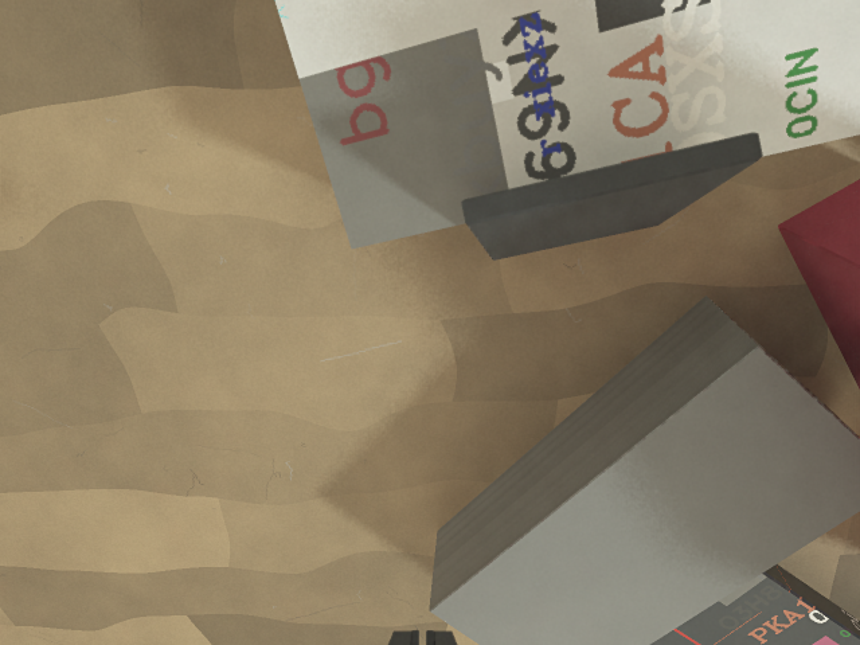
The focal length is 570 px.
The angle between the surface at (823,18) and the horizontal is 0°.
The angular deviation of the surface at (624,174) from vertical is 68°.
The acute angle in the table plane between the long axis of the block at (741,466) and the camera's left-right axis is 50°.
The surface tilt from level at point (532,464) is 90°.
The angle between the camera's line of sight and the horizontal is 66°.
